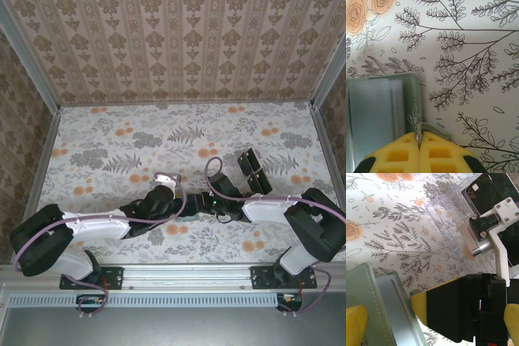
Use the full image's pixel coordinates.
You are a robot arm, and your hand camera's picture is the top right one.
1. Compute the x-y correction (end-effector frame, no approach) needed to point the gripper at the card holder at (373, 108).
left by 0.035 metres, up by 0.010 metres
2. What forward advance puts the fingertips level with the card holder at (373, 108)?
0.023 metres
